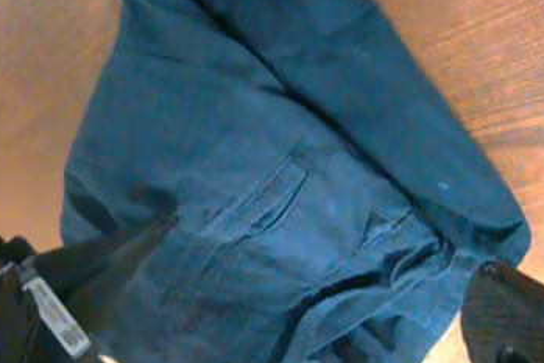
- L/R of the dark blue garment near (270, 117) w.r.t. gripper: right
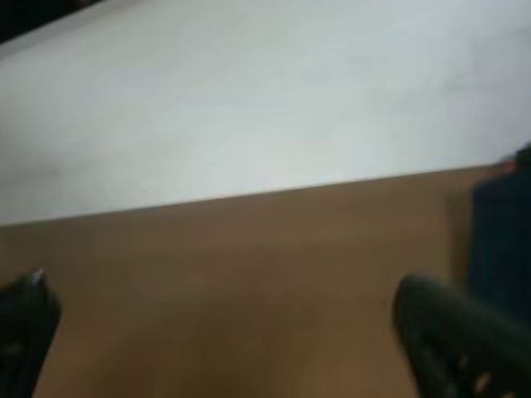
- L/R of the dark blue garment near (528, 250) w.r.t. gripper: right
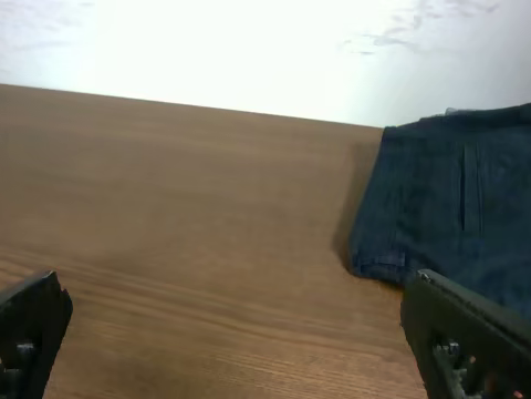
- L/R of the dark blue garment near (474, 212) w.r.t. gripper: right
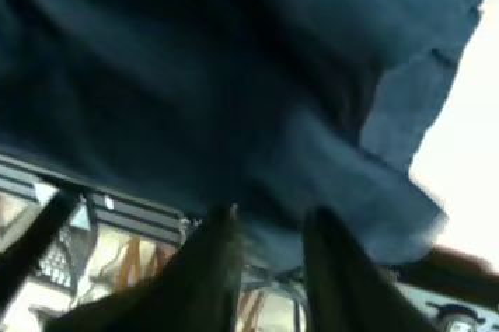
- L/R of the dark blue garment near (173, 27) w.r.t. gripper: left
